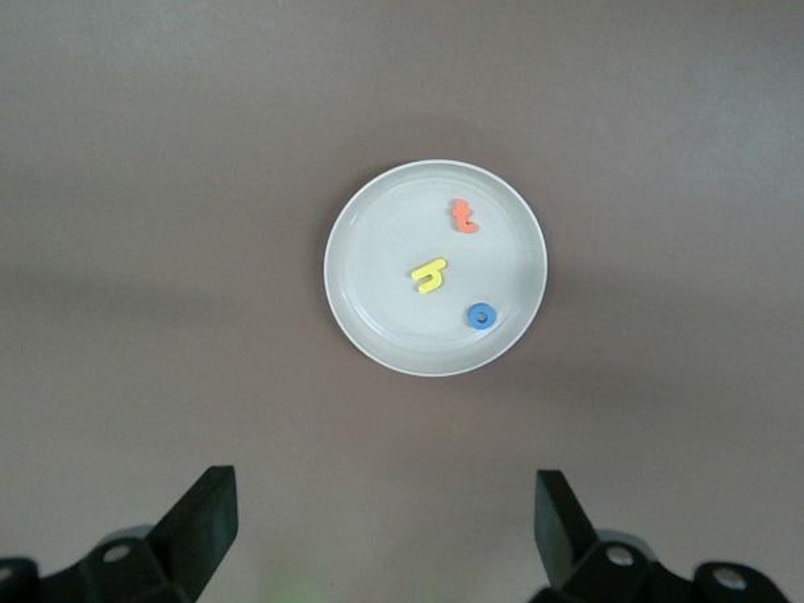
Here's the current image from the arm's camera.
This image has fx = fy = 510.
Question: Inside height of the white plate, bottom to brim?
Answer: 19 mm.

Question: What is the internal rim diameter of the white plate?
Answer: 189 mm.

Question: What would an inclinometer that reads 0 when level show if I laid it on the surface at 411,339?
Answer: 19 deg.

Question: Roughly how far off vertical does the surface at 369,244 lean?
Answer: 80 deg.

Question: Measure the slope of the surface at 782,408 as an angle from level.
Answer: 0 deg.

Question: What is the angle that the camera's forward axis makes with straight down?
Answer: 18 deg.

